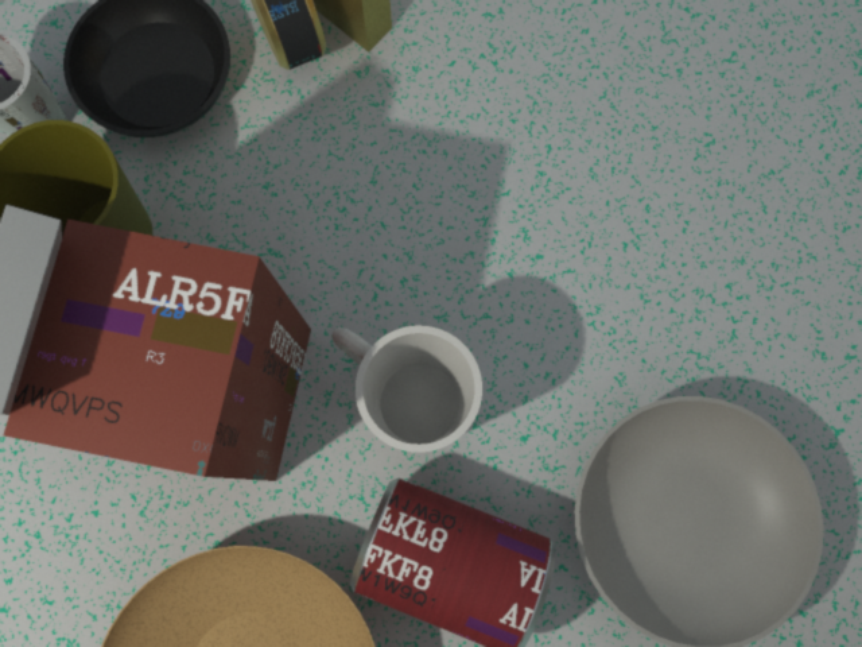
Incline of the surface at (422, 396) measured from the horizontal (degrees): 0
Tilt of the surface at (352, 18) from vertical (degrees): 0
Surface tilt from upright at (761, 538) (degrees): 60
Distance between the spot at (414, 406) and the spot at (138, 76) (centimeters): 32.0
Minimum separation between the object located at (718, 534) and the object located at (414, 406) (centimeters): 8.0
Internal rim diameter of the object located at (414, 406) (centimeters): 6.5
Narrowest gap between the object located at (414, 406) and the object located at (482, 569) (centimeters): 1.8
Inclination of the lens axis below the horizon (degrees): 79
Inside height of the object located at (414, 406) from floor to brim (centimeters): 8.7
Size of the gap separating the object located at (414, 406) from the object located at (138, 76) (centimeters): 19.1
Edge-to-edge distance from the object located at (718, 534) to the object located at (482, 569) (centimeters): 1.5
